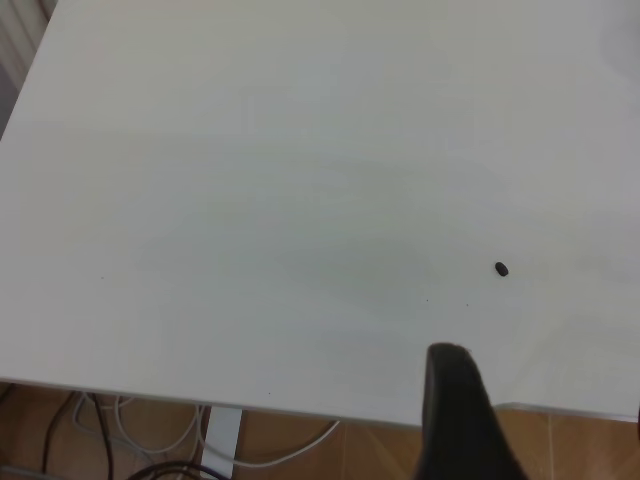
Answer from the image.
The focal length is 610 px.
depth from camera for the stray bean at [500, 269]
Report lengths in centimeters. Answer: 50.8 centimeters from the camera.
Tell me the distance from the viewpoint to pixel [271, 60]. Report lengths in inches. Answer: It's about 23.4 inches away.
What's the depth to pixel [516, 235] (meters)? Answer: Pixel [516, 235] sits about 0.523 meters away.
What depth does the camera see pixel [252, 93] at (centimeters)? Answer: About 57.8 centimeters from the camera.
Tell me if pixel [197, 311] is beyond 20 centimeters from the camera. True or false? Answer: true
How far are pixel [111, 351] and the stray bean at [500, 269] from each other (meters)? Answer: Close to 0.316 meters.
